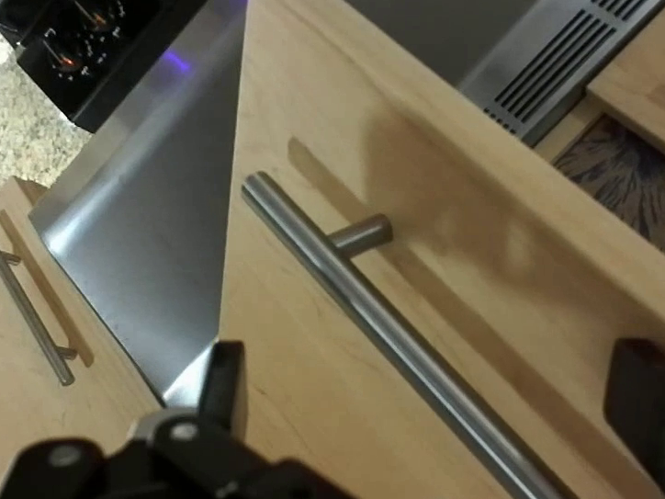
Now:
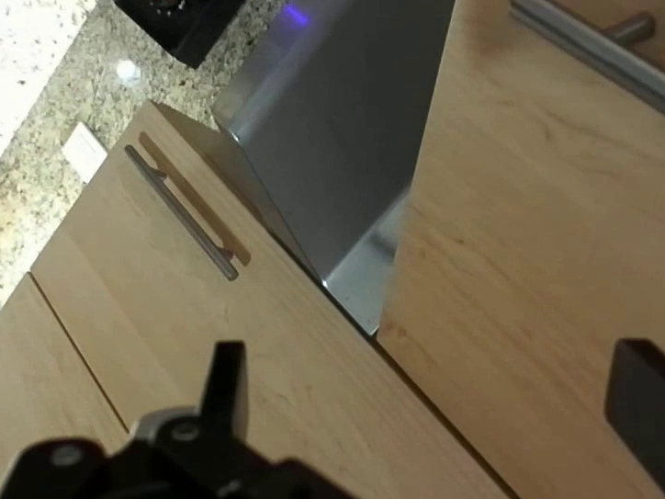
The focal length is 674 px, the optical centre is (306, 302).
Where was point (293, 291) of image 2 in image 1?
[134, 405]
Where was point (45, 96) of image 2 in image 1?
out of view
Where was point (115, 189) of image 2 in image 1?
out of view
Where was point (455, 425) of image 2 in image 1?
out of view
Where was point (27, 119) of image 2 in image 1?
out of view
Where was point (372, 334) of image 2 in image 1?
hidden
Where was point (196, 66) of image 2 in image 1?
[97, 133]
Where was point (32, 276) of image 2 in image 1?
out of view
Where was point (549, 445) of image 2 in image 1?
out of view
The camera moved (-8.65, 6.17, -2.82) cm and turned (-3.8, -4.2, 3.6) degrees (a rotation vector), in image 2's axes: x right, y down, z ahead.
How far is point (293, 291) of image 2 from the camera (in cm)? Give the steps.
In image 1: (134, 405)
Lens distortion: small
Without the rotation = (134, 405) rotated by (3.8, 4.2, -3.6) degrees = (192, 367)
Shift in x = 192 − 293 = -101 px
Pixels from centre = 192 − 306 = -114 px
Depth = (focal length × move right − pixels from centre × move ahead) / shift = (674 × (-8.65) − (-114) × (-2.82)) / (-101) = (-5830.1 − 321.48) / (-101) = -6151.58 / (-101) = 60.9 cm
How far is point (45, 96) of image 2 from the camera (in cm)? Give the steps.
In image 1: out of view, so can't triangulate
Estimated depth ≈ 127.3 cm
